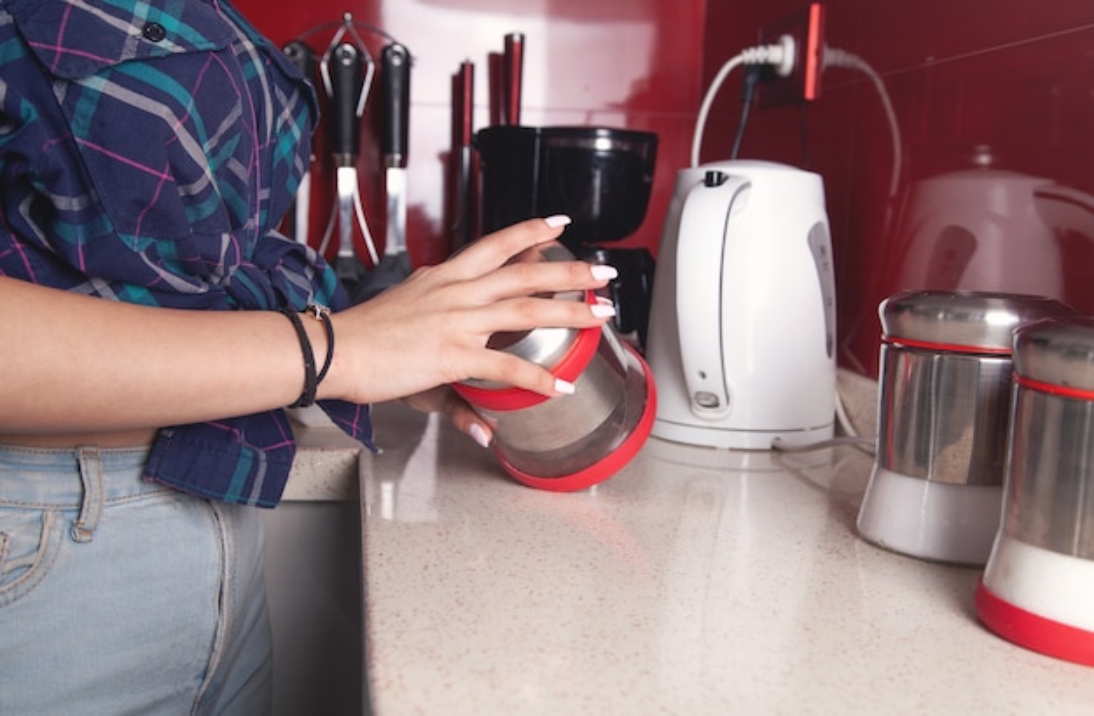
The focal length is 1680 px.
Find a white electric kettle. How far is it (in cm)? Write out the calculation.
Location: (745, 308)
Edges: (741, 447), (748, 161)
Apparent size = sqrt((748 - 741)^2 + (447 - 161)^2) = 286 px
True size: about 22.2 cm
Depth = focal length * true size / apparent size = 1680 * 22.2 / 286 = 130.4 cm
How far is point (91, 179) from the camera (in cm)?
100.4
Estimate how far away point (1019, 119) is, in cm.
119.2
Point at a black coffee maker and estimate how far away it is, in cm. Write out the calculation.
Location: (579, 194)
Edges: (504, 124), (652, 273)
Apparent size = sqrt((652 - 504)^2 + (273 - 124)^2) = 210 px
True size: about 18.8 cm
Depth = focal length * true size / apparent size = 1680 * 18.8 / 210 = 150.4 cm
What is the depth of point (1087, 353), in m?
0.909
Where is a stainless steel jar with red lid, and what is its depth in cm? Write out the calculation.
Location: (946, 419)
Edges: (921, 556), (967, 294)
Apparent size = sqrt((967 - 921)^2 + (556 - 294)^2) = 266 px
True size: about 16.4 cm
Depth = focal length * true size / apparent size = 1680 * 16.4 / 266 = 103.6 cm
